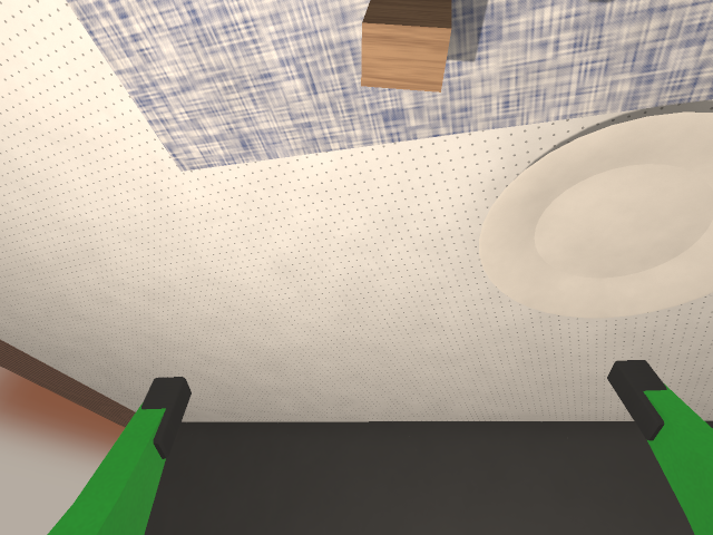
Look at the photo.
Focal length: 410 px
what is distance of pixel (411, 299) to the camera
In cm, please. Digits only.
54.7
Could you estimate how far the block at (406, 44) is from the camera? In cm, please. Digits only.
25.4
depth of the plate at (609, 222)
In cm, please. Digits only.
39.6
which one closer to camera, pixel (457, 19) or pixel (310, 400)?
pixel (457, 19)
From where the camera is, is pixel (248, 266) the more distant one compared to pixel (616, 128)?
Yes.
camera to pixel (247, 5) distance pls
In cm, please. Digits only.
30.0
what is distance of pixel (304, 100) to the camera
In cm, please. Digits only.
35.1
